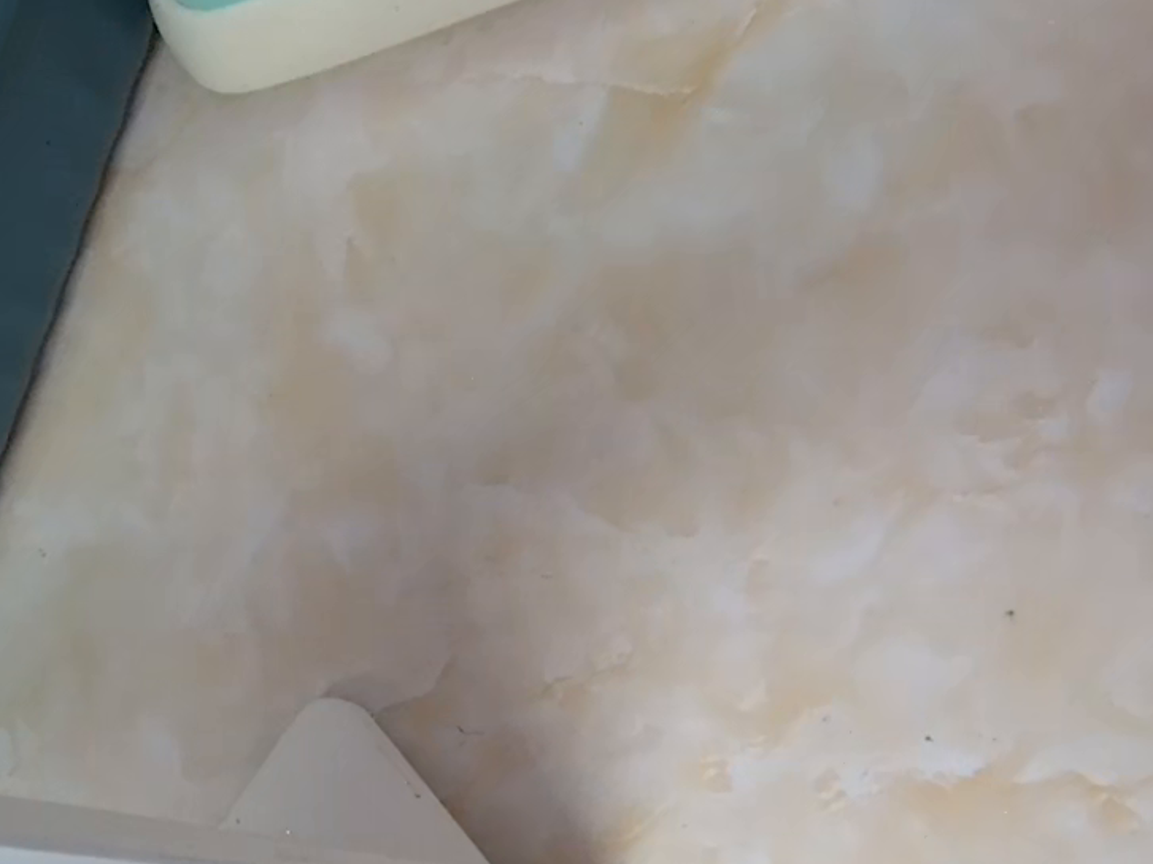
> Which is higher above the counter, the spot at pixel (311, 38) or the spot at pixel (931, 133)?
the spot at pixel (311, 38)
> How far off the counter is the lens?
28.6 centimetres
